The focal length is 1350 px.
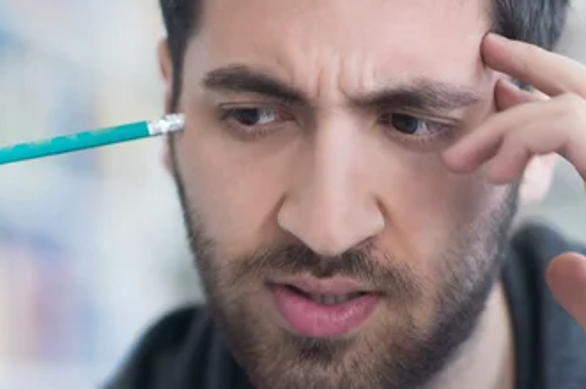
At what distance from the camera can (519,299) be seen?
1.37m

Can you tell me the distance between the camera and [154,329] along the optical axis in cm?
154

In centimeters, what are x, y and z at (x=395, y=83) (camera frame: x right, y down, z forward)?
(8, -9, 112)

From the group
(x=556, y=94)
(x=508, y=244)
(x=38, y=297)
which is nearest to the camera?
(x=556, y=94)

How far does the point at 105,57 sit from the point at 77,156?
1.07 ft

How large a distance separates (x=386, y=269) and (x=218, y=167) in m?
0.18

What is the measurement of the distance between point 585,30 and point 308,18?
278 centimetres

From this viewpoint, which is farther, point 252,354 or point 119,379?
point 119,379

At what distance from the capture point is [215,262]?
1.23m

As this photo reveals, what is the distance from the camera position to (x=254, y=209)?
119 cm

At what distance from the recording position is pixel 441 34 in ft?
3.78

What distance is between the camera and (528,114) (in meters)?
1.06

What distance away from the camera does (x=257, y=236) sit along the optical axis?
1188 mm

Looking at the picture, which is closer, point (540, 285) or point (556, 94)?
point (556, 94)

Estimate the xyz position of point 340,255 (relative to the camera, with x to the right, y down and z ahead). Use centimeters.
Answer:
(4, 5, 112)

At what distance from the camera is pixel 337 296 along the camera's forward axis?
116 cm

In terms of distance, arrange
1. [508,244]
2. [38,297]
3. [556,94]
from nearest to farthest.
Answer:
[556,94] < [508,244] < [38,297]

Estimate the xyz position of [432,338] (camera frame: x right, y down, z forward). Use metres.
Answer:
(0.12, 0.13, 1.21)

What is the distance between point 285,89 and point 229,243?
0.16 metres

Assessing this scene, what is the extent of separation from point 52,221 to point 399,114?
7.50ft

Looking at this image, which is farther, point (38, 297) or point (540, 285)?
point (38, 297)

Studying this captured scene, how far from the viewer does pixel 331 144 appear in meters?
1.12

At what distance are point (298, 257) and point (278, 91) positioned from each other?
0.47ft
